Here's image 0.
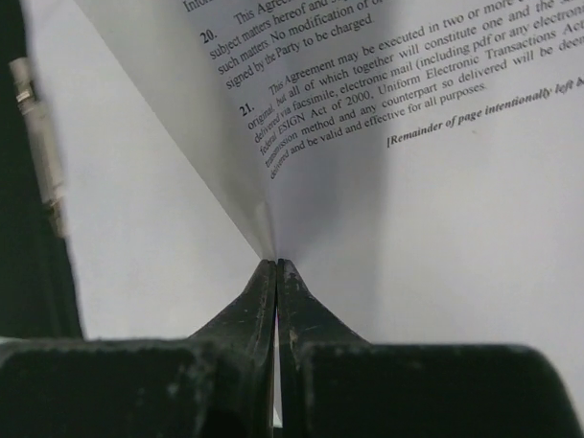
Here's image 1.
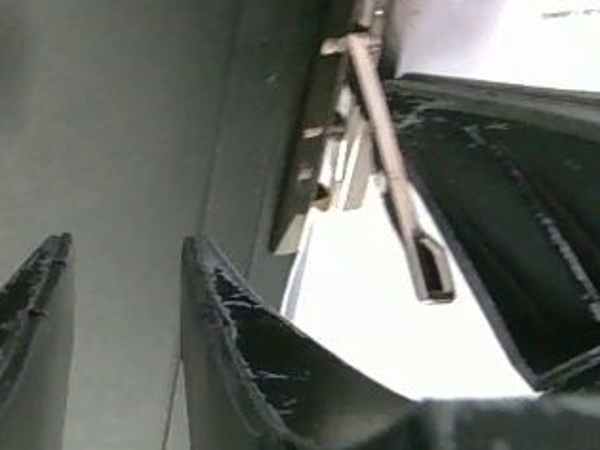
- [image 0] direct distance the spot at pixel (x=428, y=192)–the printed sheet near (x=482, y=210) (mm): 32
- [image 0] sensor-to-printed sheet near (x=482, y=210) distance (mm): 241
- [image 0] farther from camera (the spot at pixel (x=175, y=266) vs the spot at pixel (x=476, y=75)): spot at pixel (x=175, y=266)
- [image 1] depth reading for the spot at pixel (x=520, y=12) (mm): 256
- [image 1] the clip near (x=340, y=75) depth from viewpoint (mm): 214
